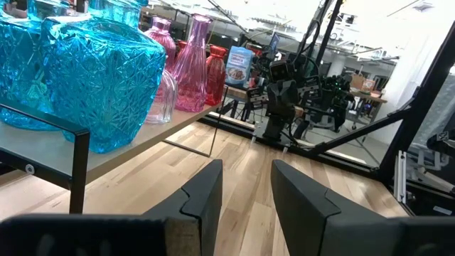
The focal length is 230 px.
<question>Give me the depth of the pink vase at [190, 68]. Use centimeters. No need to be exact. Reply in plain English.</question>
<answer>Approximately 37 cm.</answer>
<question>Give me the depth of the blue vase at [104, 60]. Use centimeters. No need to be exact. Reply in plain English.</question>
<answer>Approximately 15 cm.</answer>
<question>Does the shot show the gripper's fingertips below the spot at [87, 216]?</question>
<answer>No.</answer>
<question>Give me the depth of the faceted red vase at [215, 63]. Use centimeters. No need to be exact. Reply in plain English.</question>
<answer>Approximately 42 cm.</answer>
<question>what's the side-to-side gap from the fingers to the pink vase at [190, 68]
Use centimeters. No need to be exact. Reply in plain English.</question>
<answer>Looks like 7 cm to the left.</answer>
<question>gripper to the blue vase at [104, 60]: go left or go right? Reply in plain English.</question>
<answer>I'm going with left.</answer>
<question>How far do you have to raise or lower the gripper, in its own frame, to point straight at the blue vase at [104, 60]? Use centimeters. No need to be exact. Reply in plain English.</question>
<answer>Go 5 cm up.</answer>
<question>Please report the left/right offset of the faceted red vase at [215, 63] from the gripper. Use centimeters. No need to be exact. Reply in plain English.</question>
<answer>4 cm to the left, roughly.</answer>
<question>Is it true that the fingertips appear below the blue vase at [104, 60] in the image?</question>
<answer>Yes.</answer>
